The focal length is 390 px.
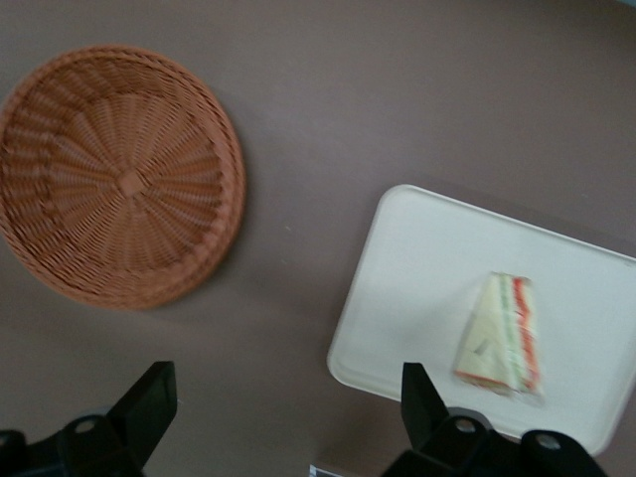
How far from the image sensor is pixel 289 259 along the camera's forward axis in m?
0.49

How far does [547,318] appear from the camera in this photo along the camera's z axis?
48.8 cm

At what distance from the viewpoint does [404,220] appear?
18.85 inches

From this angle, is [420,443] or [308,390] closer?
[420,443]

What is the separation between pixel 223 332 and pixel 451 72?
1.414 ft

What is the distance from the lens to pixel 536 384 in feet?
1.62

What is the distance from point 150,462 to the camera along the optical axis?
522 millimetres

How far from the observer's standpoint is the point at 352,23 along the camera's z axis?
1.501ft

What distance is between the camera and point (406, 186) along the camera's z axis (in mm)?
474

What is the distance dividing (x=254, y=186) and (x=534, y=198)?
0.35 metres

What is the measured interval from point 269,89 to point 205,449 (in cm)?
47.8

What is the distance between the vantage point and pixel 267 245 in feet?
1.60

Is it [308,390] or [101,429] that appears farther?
[308,390]

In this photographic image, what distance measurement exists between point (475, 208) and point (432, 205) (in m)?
0.05

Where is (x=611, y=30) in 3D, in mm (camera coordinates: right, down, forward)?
(341, -250, 451)

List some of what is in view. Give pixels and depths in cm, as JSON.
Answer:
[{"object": "wedge sandwich", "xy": [500, 333], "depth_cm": 47.9}, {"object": "wicker basket", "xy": [118, 174], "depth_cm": 46.9}, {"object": "cream tray", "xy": [417, 258], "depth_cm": 48.4}]

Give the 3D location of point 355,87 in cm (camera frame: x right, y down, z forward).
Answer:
(4.2, -18.9, 46.5)
